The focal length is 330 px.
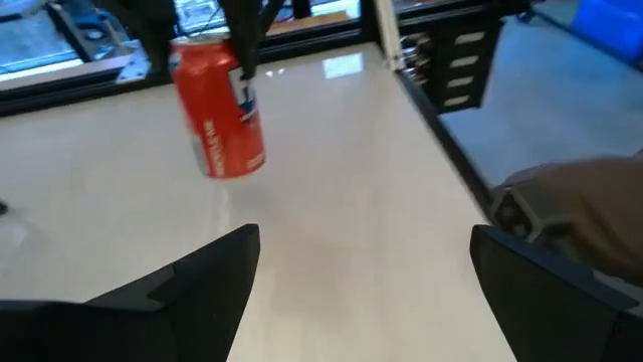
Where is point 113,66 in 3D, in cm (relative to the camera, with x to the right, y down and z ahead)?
(-39.8, -22.1, 60.6)

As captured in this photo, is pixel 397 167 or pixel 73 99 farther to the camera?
pixel 73 99

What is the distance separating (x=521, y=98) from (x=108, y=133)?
1895 mm

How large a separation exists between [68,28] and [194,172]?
202.3cm

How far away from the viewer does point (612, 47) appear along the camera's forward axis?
1908 millimetres

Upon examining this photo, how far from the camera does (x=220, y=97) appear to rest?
0.252 m

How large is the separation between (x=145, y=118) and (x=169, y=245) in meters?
0.262

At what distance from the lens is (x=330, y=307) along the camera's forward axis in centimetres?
26.2

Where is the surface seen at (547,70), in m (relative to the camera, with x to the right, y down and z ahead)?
(1.296, -0.659, 1.873)

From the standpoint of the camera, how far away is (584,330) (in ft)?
0.200

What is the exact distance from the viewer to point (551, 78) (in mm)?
1813

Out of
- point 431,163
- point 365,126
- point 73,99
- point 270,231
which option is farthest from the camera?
point 73,99

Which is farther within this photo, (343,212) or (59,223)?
(59,223)

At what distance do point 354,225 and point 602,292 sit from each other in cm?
25.2

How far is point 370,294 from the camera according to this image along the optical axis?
265 mm

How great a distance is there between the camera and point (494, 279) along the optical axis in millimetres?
88

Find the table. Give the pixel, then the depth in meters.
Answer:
[311,221], 0.321 meters

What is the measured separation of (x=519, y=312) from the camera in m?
0.078
